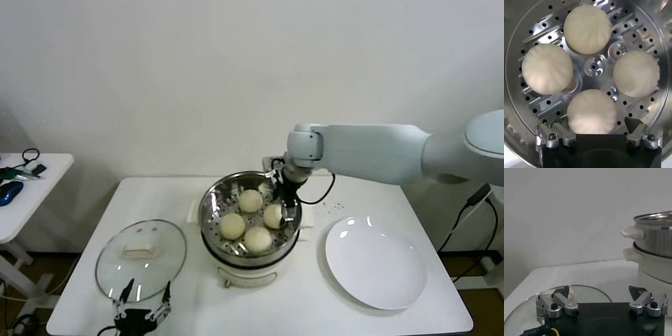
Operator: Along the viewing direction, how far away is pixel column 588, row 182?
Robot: Around 65.1 centimetres
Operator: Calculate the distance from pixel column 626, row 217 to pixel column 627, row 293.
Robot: Around 37.3 centimetres
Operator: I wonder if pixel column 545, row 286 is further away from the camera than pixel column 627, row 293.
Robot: Yes
